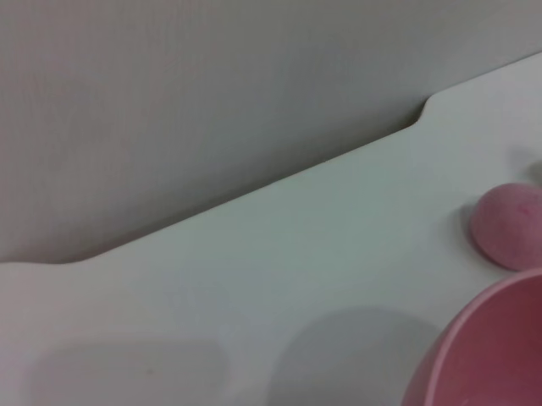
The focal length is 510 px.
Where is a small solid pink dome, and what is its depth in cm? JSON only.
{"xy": [506, 216], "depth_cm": 35.9}
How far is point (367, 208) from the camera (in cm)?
39.4
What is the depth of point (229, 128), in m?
0.360
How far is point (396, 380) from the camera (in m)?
0.310
